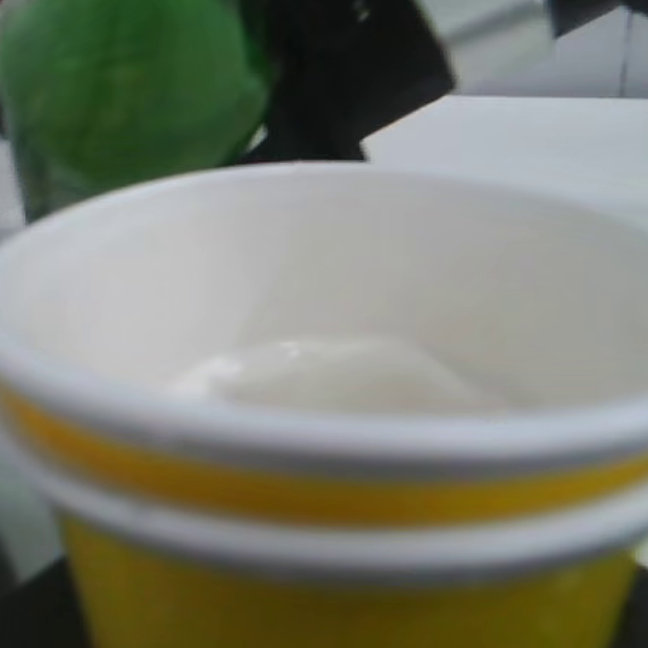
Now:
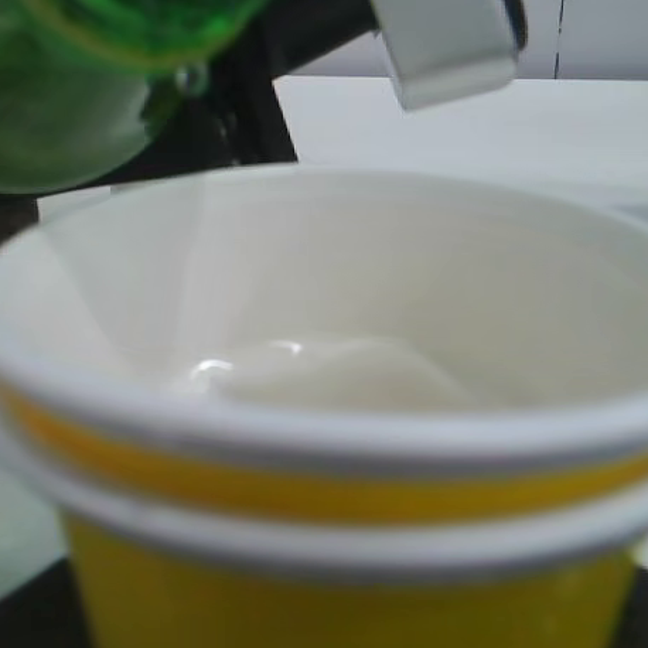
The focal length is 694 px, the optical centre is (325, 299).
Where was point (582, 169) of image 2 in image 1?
[641, 191]
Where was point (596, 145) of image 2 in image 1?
out of view
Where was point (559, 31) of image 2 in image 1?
[623, 53]
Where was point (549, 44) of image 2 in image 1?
[613, 65]
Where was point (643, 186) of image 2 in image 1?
out of view
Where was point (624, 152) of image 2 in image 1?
out of view
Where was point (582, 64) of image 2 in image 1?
[645, 85]
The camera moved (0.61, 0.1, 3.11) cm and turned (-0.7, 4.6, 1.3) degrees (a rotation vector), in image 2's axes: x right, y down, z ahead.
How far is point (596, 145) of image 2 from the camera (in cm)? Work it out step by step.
Same point in image 1: out of view, so can't triangulate
Estimated depth ≈ 44.3 cm
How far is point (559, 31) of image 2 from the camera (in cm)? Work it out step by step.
Same point in image 1: (623, 53)
Lens distortion: small
Corrected for the turn = (623, 53) rotated by (0.7, -4.6, -1.3) degrees = (555, 45)
Disparity in y = 45 − 31 = 14 px
Pixels from centre = 45 − 299 = -254 px
Depth = (focal length × move down − pixels from centre × move ahead) ÷ disparity = (694 × 0.1 − (-254) × 3.11) ÷ 14 = (69.4 − (-789.94)) ÷ 14 = 859.34 ÷ 14 = 61.4 cm
